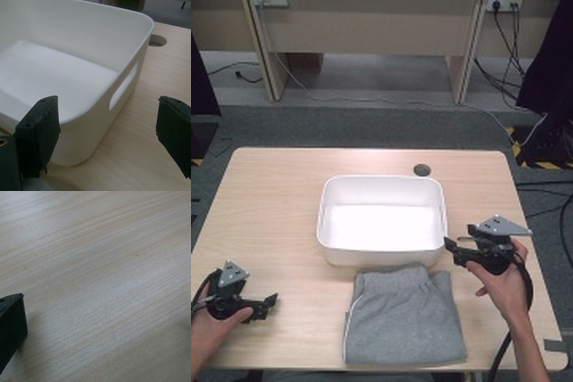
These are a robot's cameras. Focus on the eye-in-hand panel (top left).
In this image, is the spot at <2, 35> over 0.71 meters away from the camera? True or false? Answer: false
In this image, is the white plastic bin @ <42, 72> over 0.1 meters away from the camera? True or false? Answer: true
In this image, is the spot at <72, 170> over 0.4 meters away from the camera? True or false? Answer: false
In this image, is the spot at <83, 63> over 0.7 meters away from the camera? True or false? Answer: false
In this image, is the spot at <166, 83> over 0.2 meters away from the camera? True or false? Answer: true
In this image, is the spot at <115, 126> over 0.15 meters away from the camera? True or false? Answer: true
